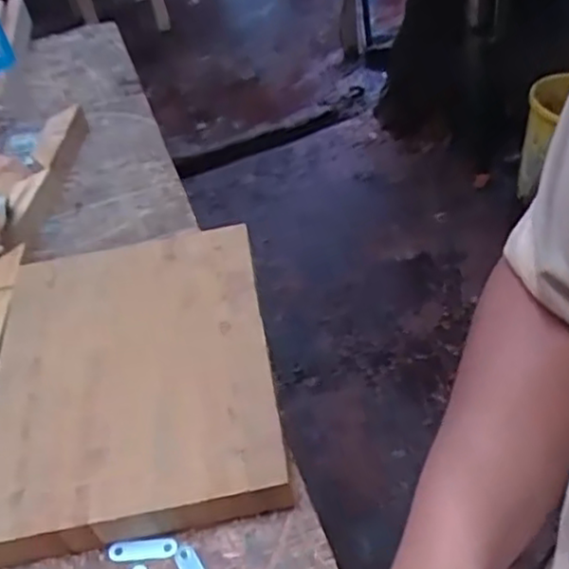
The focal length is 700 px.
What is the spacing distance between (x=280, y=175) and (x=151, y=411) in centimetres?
193.6

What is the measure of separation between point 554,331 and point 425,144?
2.012 meters

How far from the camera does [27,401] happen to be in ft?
2.103

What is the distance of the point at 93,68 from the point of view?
1.228 meters

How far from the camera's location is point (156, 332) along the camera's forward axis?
68.5 cm

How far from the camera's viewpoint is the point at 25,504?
567 mm

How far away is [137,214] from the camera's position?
90.0 cm

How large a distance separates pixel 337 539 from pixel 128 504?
98.4cm

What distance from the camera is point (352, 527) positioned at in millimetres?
1438

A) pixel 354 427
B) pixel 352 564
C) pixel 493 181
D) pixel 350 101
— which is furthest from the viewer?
pixel 350 101

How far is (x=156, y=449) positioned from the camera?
1.924 ft

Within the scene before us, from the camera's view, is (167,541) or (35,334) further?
(35,334)

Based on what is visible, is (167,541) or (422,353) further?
(422,353)

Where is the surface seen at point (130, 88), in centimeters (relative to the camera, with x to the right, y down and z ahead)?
(-25.7, -32.8, 119.0)

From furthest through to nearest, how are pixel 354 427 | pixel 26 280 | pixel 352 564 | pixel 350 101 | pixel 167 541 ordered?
pixel 350 101 > pixel 354 427 > pixel 352 564 > pixel 26 280 > pixel 167 541

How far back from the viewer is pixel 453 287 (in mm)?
1827

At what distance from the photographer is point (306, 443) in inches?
61.09

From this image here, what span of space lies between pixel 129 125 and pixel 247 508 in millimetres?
702

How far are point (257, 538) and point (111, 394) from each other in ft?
0.618

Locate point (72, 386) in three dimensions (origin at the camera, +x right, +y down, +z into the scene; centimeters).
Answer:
(-19.3, 9.3, 64.7)

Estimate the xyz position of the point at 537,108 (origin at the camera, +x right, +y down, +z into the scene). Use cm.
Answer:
(73.8, -51.4, 201.8)

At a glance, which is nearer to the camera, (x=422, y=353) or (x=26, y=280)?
(x=26, y=280)

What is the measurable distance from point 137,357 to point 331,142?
6.614 feet
